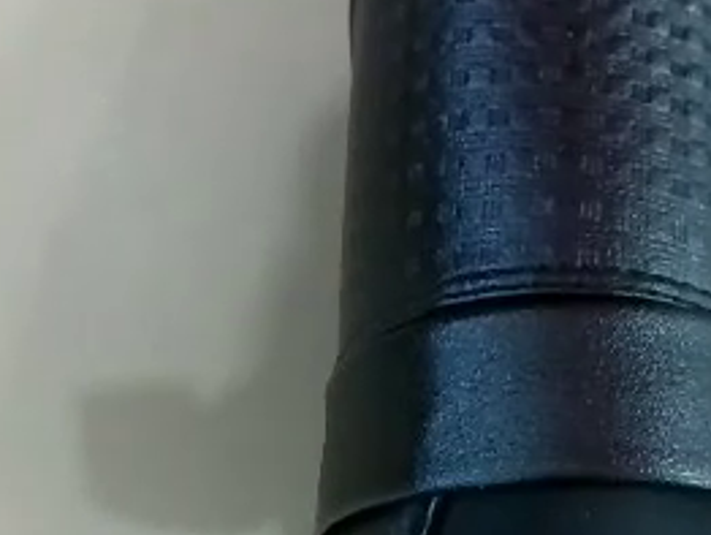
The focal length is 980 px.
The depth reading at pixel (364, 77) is 5 inches.
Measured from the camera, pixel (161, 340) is 8 inches away.
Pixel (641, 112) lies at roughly 5 inches from the camera.
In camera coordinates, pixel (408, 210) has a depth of 5 inches.
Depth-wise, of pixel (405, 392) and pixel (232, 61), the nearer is pixel (405, 392).
